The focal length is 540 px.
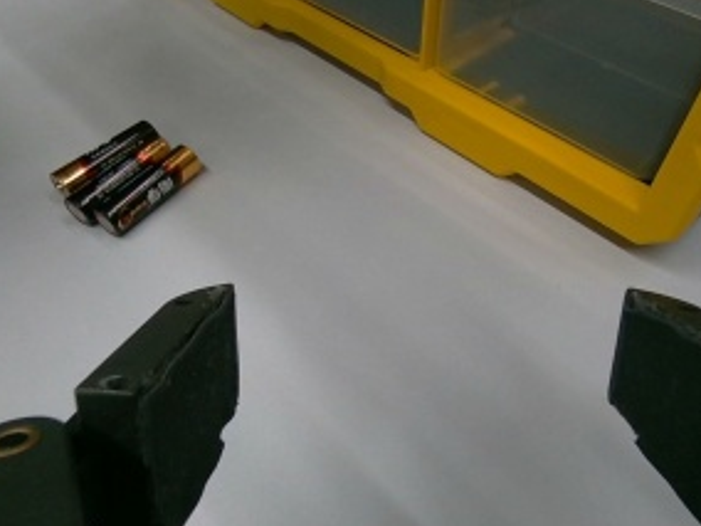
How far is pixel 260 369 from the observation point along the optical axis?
0.607ft

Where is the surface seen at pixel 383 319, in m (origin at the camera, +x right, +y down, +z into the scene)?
(0.012, 0.021, 0.196)

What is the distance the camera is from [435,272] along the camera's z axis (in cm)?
20.9

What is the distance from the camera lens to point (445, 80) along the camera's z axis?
0.828ft

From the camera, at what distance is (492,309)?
0.197m

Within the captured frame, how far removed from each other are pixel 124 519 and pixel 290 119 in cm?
23.6

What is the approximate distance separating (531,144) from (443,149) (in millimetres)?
48

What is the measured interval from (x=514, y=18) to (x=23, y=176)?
23.0 cm

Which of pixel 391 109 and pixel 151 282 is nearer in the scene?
pixel 151 282

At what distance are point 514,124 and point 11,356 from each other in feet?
0.707

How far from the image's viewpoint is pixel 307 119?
0.913 feet

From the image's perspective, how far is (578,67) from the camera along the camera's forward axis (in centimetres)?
20.0

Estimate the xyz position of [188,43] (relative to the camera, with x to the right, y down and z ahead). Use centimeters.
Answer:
(-9.8, -13.4, 33.5)

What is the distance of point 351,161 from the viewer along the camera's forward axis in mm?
255

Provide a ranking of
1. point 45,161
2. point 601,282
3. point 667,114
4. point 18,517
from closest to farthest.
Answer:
point 18,517, point 667,114, point 601,282, point 45,161

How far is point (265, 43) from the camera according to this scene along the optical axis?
0.332 metres

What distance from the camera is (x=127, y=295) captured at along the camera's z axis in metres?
0.209

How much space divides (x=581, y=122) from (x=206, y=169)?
166 mm

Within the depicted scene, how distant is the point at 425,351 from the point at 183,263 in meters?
0.103

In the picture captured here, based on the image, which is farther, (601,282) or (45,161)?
(45,161)

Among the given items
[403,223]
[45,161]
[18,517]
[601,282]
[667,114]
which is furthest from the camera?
[45,161]

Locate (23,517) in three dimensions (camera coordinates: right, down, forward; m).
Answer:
(-0.031, 0.024, 0.051)
